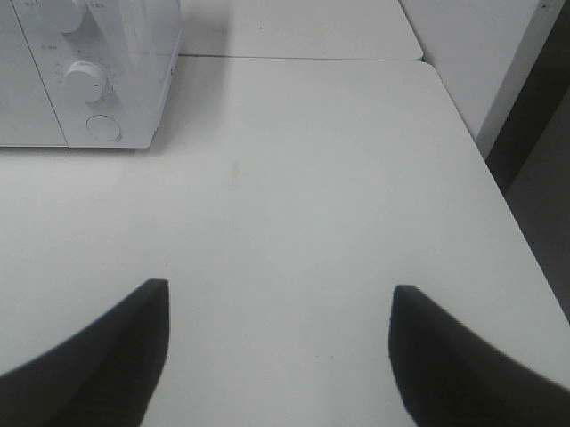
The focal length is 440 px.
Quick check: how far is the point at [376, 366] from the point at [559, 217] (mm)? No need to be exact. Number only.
932
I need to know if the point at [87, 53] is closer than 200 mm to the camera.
no
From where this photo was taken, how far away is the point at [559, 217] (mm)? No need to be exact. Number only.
1085
